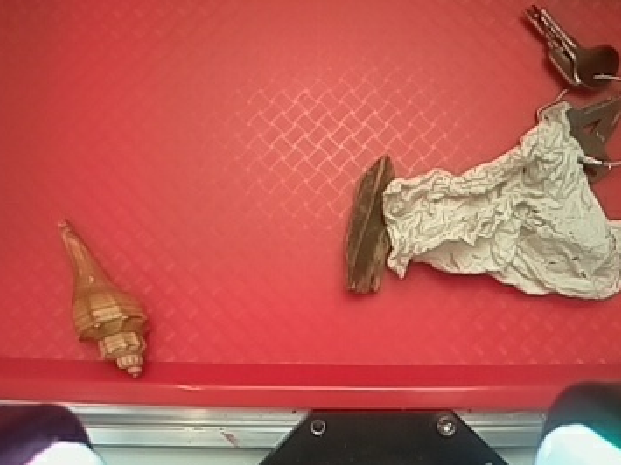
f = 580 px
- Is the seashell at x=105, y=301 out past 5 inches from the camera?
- Yes.
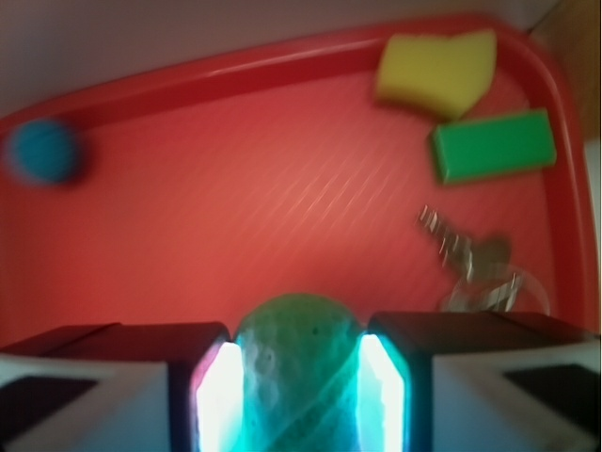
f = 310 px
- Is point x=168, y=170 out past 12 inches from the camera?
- No.
